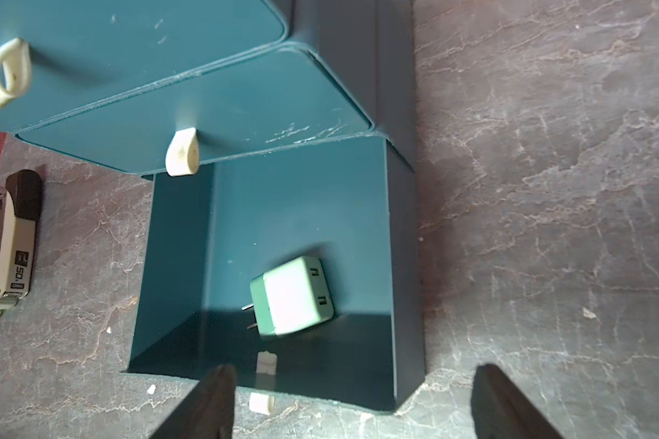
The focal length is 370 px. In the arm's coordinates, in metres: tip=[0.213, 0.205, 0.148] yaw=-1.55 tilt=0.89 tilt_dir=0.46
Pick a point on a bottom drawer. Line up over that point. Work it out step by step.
Bottom drawer: at (323, 202)
Where the gripper would land: (458, 346)
Error right in the picture: about -0.090 m
Error up in the picture: about 0.089 m
Picture right, in the arm's axes = (cos(yaw), sin(yaw)) = (cos(-1.55), sin(-1.55)) = (0.021, -1.000)
Picture up, in the arm's axes = (-sin(yaw), cos(yaw)) = (1.000, 0.021)
Move = error right * picture right + error up * picture up = -0.090 * (0.021, -1.000) + 0.089 * (1.000, 0.021) = (0.087, 0.092) m
New position = tip + move = (0.213, 0.205) + (0.087, 0.092) = (0.300, 0.297) m
Distance to move = sqrt(0.087^2 + 0.092^2) = 0.127 m
Lined up before the move (within 0.02 m)? 0.127 >= 0.02, so no
